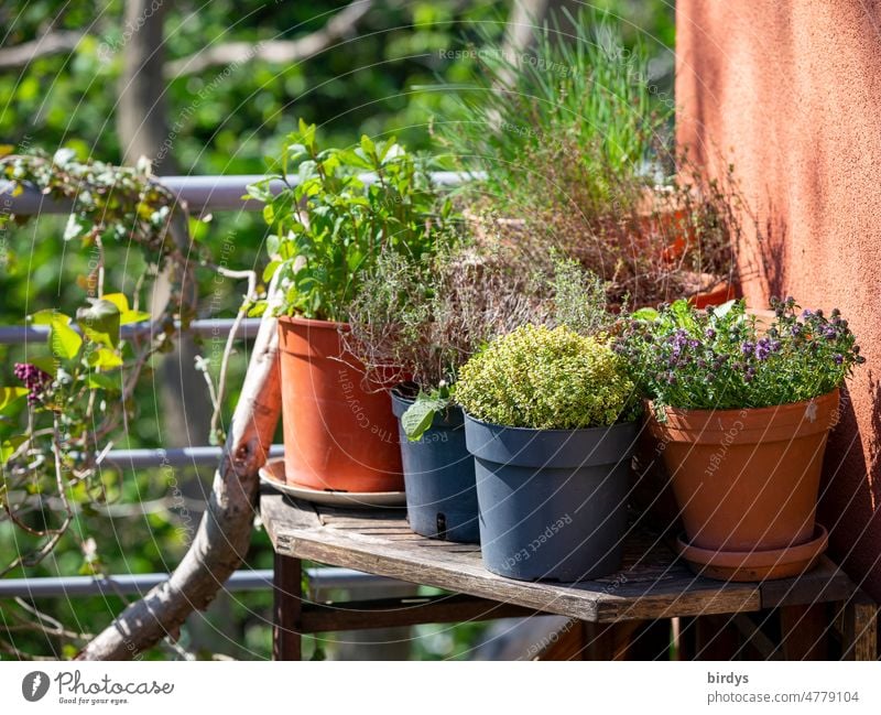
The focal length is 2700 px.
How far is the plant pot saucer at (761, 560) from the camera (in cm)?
291.2
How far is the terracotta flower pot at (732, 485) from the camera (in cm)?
290.1
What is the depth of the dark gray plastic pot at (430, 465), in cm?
302.5
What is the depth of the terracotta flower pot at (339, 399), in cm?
315.5
